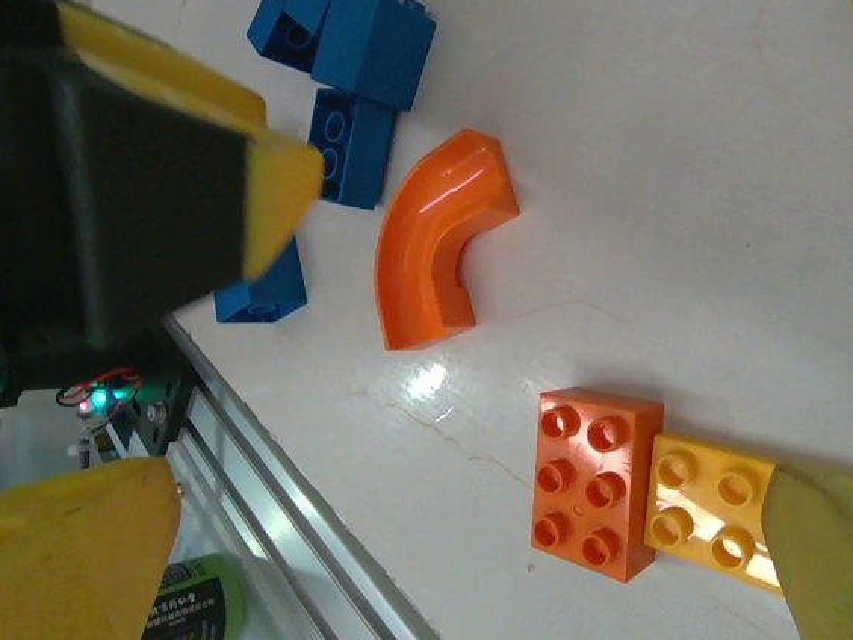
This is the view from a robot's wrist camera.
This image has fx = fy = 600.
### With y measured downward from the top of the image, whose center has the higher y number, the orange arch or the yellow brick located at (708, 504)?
the yellow brick

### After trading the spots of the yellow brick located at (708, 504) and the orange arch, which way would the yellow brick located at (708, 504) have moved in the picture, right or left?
left

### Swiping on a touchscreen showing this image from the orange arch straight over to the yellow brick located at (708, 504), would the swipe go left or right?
right

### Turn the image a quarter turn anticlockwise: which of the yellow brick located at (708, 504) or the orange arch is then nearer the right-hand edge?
the yellow brick

